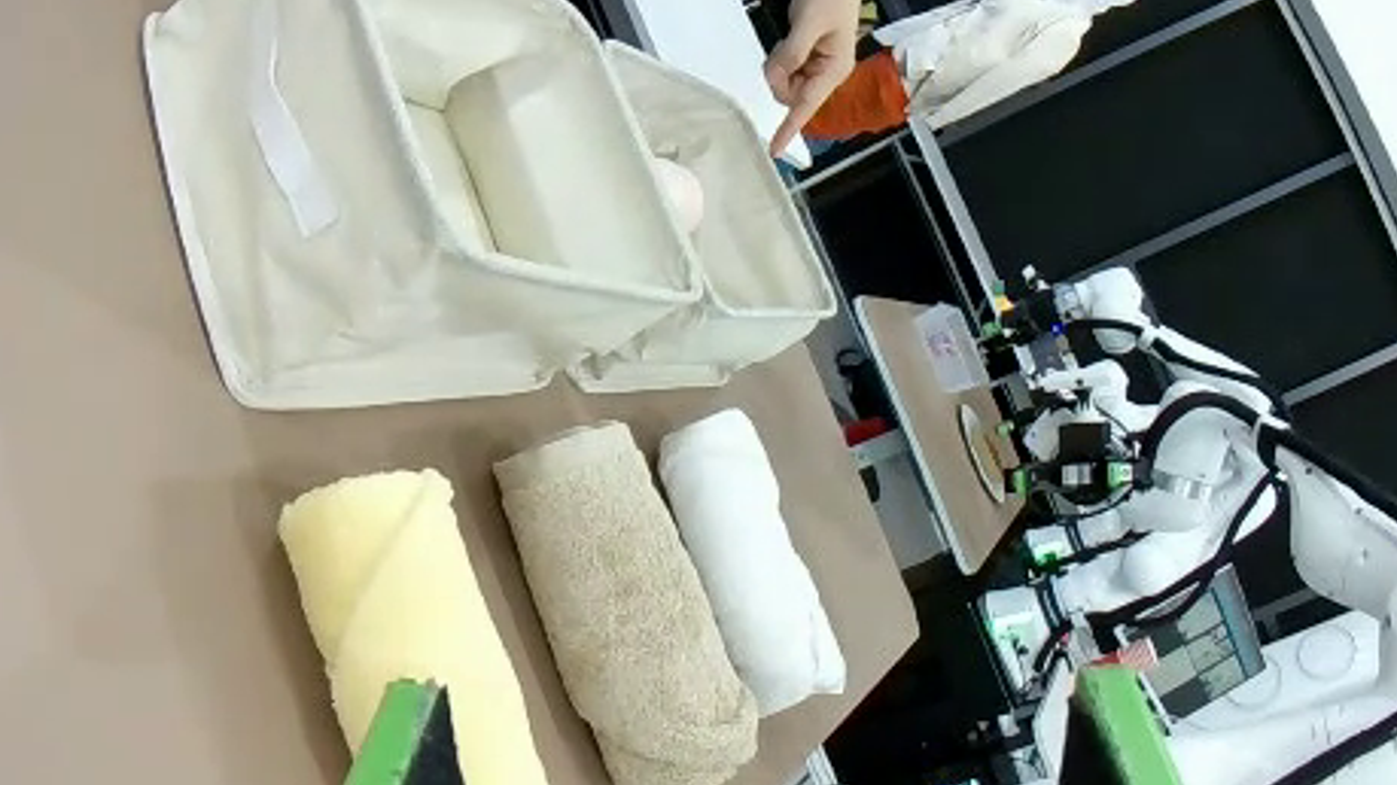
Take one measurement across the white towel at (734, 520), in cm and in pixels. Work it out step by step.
Real span ≈ 20.7 cm
Edges: (698, 424), (800, 698)
Span in the image = √((800 − 698)² + (698 − 424)²) = 292 px
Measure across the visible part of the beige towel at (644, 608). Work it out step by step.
Real span ≈ 8.9 cm
Edges: (552, 650), (699, 584)
Span in the image = √((699 − 552)² + (650 − 584)²) = 161 px
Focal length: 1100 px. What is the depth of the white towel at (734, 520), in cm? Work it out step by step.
Distance = focal length × real span ÷ span in the image = 1100 × 20.7 ÷ 292 = 78.0 cm
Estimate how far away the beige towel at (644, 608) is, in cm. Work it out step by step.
Distance = focal length × real span ÷ span in the image = 1100 × 8.9 ÷ 161 = 60.8 cm
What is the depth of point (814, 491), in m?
1.096
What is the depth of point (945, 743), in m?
2.143
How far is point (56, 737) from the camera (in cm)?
31.2
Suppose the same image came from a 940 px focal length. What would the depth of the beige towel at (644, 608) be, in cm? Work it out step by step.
Distance = focal length × real span ÷ span in the image = 940 × 8.9 ÷ 161 = 52.0 cm
